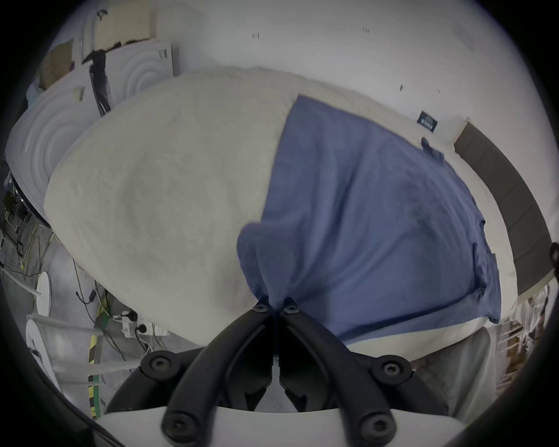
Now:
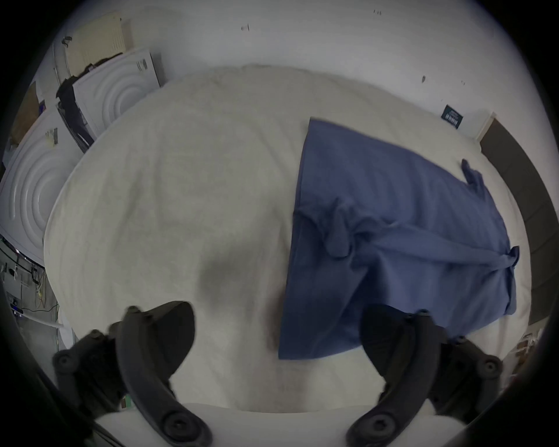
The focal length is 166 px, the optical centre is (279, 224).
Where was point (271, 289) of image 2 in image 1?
[274, 144]
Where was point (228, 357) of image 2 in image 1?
[242, 169]
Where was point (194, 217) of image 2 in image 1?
[227, 121]
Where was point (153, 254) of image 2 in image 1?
[195, 133]
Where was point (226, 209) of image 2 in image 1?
[248, 120]
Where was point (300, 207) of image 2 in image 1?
[291, 123]
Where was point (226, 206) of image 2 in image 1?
[248, 119]
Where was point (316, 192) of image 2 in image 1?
[300, 120]
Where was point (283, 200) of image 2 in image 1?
[282, 120]
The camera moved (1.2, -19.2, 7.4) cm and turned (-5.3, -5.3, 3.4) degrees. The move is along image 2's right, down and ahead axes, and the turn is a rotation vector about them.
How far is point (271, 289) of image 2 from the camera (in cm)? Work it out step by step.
Match in image 1: (274, 144)
Lens distortion: too large to triangulate
Depth by eye ~ 13.5 cm
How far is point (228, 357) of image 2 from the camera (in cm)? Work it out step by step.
Match in image 1: (242, 169)
Lens distortion: too large to triangulate
Depth by eye ~ 10.6 cm
